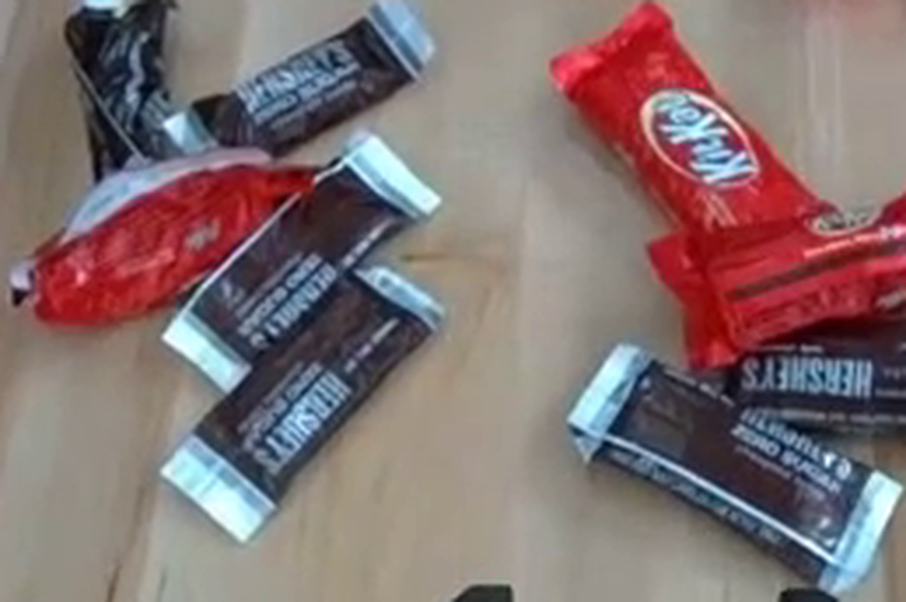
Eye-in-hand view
- will need to grip the red wrapper @ (718, 180), how wide is it
Report lengths in cm. Number only.
= 2.9
- I'd like the distance from the camera to the red wrapper @ (718, 180). Report lengths in cm. Number only.
= 28.5
